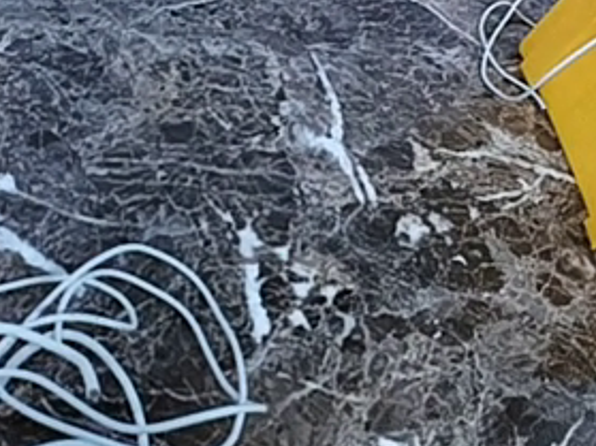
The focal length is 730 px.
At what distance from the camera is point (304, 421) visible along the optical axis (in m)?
0.21

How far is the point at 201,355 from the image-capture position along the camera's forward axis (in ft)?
0.68

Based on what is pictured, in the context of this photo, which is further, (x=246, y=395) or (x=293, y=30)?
(x=293, y=30)

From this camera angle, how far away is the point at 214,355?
209mm

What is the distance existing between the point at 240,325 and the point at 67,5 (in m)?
0.13

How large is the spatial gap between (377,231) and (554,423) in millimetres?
98

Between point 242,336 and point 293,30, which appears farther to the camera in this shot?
point 293,30

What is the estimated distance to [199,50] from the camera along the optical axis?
0.872 ft

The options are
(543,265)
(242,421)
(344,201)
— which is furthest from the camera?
(543,265)

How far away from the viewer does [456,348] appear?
9.81 inches

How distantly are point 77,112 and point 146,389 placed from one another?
0.09 m

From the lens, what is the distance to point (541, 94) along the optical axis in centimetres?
34.6

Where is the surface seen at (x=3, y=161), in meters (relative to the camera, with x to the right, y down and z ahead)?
(-0.089, -0.018, 0.208)

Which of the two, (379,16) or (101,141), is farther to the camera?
(379,16)

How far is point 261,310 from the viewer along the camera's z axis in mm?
223

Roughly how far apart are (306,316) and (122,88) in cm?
9.8

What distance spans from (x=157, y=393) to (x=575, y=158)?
225 millimetres

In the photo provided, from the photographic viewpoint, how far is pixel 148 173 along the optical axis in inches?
9.04

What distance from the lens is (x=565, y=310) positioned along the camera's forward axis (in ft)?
0.93

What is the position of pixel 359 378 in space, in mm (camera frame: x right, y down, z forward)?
(20, 49, 227)

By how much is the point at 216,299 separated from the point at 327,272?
42mm

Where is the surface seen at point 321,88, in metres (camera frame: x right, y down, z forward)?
(0.009, -0.052, 0.284)

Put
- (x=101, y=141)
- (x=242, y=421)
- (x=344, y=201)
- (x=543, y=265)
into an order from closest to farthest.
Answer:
(x=242, y=421) < (x=101, y=141) < (x=344, y=201) < (x=543, y=265)
